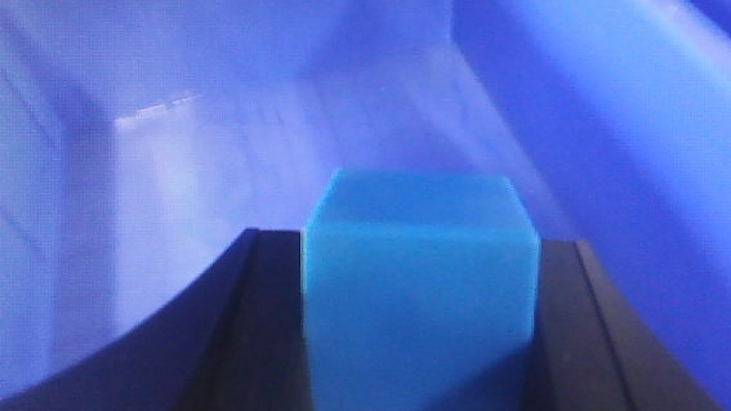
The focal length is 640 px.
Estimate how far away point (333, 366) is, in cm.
9.5
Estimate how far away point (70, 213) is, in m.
0.418
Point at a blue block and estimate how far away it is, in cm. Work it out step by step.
Location: (422, 262)
Opposite edges: (304, 304), (532, 310)
Size in pixels = sqrt((532 - 304)^2 + (310 - 304)^2) = 228 px
Physical size: about 3.2 cm
Distance from the camera = focal length * physical size / size in pixels = 640 * 3.2 / 228 = 9.0 cm
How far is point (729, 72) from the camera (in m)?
0.233
